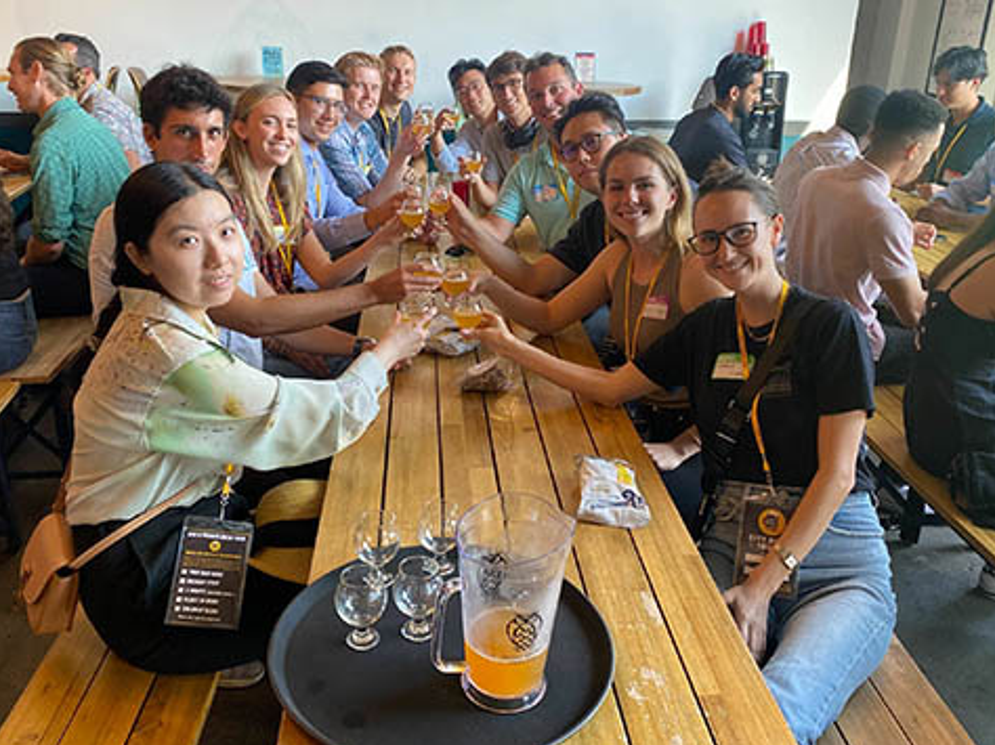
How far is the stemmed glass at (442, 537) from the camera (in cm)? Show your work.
Endpoints: (447, 502), (438, 573)
True size ≈ 13.4 cm
Apparent size = √((447 - 438)² + (573 - 502)²) = 72 px
Focal length ≈ 840 px
Depth = focal length × true size / apparent size = 840 × 13.4 / 72 = 156.3 cm
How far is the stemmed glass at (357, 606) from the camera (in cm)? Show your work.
Endpoints: (369, 565), (349, 649)
True size ≈ 14.1 cm
Apparent size = √((369 - 349)² + (649 - 565)²) = 86 px
Depth = focal length × true size / apparent size = 840 × 14.1 / 86 = 137.7 cm
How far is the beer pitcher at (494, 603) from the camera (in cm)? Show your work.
Endpoints: (519, 492), (480, 709)
True size ≈ 30.9 cm
Apparent size = √((519 - 480)² + (709 - 492)²) = 220 px
Depth = focal length × true size / apparent size = 840 × 30.9 / 220 = 118.0 cm
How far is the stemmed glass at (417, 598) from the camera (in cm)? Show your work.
Endpoints: (424, 553), (404, 639)
True size ≈ 14.6 cm
Apparent size = √((424 - 404)² + (639 - 553)²) = 88 px
Depth = focal length × true size / apparent size = 840 × 14.6 / 88 = 139.4 cm
